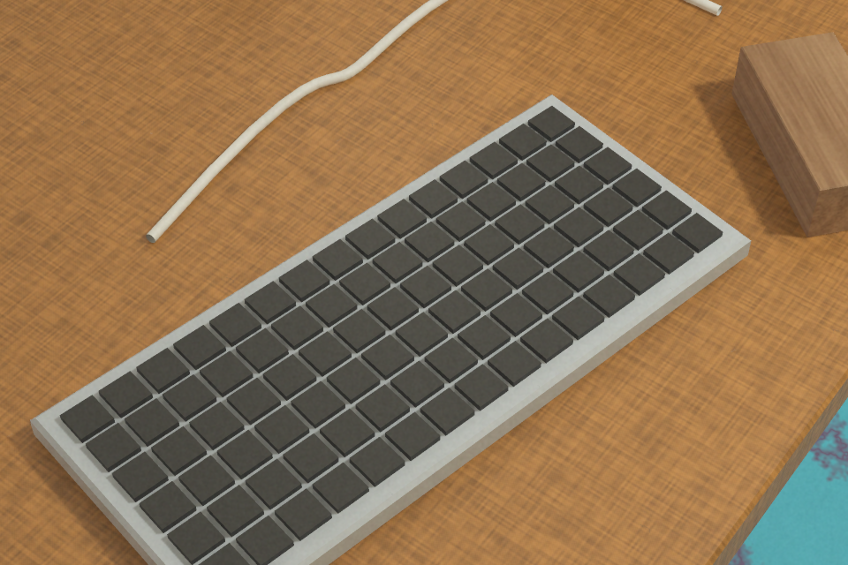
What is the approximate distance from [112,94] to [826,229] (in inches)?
14.07

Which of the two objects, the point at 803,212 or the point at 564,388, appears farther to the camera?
the point at 803,212

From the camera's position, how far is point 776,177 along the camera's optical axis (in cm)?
77.9

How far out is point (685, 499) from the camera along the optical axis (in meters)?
0.662

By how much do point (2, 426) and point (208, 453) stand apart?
0.309 ft

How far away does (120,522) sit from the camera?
0.640 meters

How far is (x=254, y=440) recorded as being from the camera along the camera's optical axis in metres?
0.660

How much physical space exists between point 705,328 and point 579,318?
0.061 m

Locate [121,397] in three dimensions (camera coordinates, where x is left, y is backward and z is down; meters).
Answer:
(0.126, -0.675, 0.048)

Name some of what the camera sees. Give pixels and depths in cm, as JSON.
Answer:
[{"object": "block", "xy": [800, 123], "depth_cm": 76.0}]

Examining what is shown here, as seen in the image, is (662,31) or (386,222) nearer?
(386,222)

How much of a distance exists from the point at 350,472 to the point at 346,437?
17mm

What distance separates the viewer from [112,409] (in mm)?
674

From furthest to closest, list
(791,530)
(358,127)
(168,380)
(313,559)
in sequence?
(791,530) → (358,127) → (168,380) → (313,559)

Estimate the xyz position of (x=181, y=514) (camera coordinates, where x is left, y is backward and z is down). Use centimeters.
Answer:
(9.5, -63.7, 9.1)

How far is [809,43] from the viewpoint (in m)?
0.796

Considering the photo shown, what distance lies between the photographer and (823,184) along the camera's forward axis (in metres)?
0.733

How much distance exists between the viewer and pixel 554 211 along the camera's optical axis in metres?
0.744
